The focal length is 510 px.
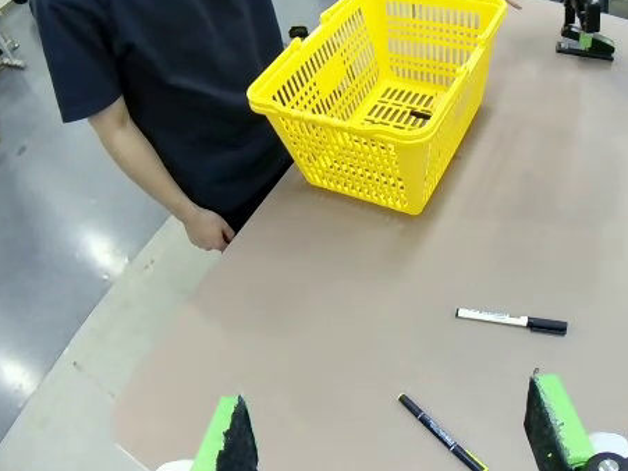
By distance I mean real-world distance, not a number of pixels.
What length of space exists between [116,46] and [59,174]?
2220mm

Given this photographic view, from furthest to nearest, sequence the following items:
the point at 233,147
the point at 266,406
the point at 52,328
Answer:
1. the point at 52,328
2. the point at 233,147
3. the point at 266,406

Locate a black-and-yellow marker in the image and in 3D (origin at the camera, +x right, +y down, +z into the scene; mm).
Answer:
[442,435], at (137, 218, 507)

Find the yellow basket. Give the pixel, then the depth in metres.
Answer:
(383, 92), 0.873 metres

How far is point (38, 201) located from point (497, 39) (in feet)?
8.030

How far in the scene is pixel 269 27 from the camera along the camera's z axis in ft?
2.817

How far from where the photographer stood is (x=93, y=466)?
4.885 ft

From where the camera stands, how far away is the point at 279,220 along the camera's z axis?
74.6cm

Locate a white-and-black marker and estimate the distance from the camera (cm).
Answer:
(511, 321), 56.9 cm

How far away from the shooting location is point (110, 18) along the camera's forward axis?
63.1 cm

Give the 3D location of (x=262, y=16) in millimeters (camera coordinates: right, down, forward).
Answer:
(-95, -385, 830)

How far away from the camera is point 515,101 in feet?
2.626

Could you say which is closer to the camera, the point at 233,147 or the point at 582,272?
the point at 582,272

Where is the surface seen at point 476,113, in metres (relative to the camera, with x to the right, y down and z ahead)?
(0.271, -0.206, 0.798)

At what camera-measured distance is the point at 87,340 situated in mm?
1819

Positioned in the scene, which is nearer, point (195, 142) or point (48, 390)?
point (195, 142)

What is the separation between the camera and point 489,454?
0.485 metres

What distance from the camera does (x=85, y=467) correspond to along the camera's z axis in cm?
149.0

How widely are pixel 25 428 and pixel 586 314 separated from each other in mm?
1918

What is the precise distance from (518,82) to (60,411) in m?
1.809
